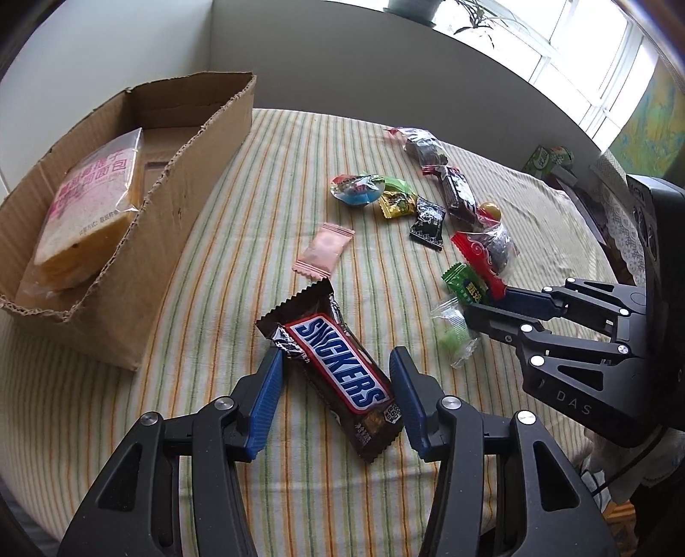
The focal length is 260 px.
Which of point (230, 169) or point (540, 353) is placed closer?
point (540, 353)

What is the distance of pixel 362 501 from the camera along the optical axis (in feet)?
0.304

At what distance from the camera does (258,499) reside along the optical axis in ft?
0.278

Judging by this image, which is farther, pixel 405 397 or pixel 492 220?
pixel 492 220

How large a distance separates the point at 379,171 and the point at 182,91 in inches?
9.08

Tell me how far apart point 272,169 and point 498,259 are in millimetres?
190

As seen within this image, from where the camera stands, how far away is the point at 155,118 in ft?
0.661

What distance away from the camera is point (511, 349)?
0.511 feet

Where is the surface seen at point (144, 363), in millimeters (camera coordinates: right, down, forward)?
(-99, 40, 105)

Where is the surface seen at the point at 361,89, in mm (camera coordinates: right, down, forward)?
(65, -528, 570)

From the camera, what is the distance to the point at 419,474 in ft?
0.341

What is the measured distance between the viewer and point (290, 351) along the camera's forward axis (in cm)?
11.4

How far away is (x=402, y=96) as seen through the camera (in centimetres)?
58.5

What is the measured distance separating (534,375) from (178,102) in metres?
0.369

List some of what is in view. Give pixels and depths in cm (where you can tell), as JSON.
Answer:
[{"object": "cardboard box", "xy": [180, 223], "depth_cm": 12.8}, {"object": "bagged bread slice", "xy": [94, 202]}]

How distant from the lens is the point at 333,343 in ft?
0.376

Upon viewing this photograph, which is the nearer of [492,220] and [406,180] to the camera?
[492,220]

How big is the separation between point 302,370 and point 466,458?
0.087 meters
